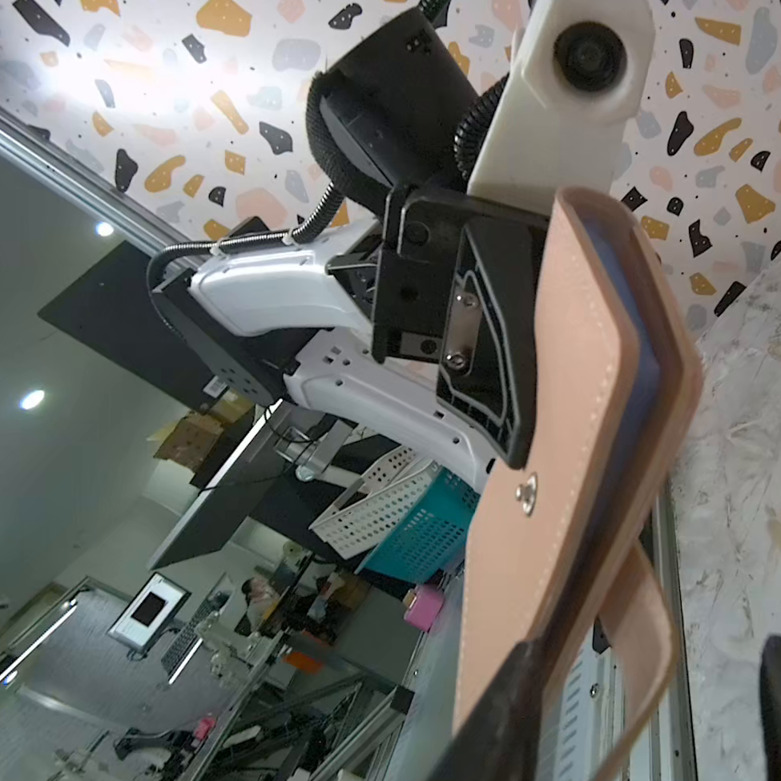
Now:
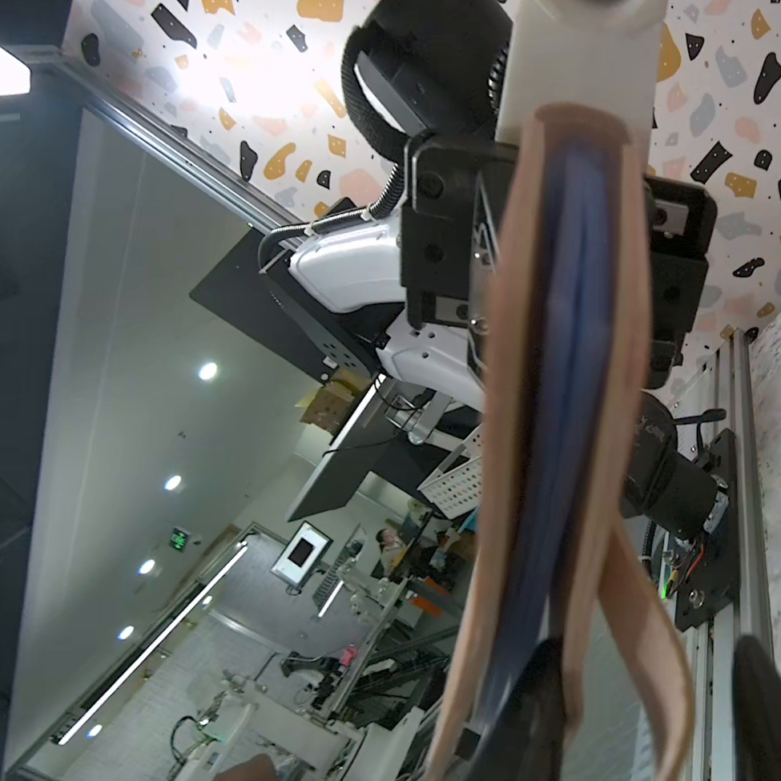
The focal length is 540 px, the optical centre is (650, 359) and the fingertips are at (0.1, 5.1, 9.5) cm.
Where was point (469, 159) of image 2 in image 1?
[455, 212]
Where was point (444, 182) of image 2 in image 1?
[430, 231]
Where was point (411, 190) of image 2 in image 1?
[394, 235]
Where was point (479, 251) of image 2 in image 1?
[462, 294]
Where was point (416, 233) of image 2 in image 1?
[394, 275]
